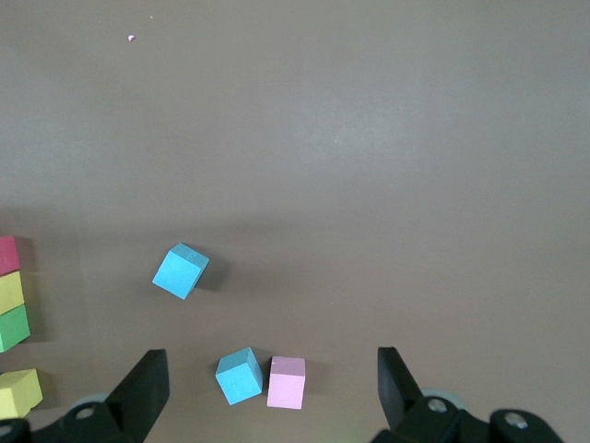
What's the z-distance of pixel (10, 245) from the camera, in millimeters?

About 601 mm

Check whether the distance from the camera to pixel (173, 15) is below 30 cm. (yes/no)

No

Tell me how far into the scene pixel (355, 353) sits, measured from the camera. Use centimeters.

About 65.2 cm

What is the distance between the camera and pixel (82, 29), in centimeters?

About 56.5 cm

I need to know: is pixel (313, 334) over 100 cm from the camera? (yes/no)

No

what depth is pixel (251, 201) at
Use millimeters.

About 609 mm

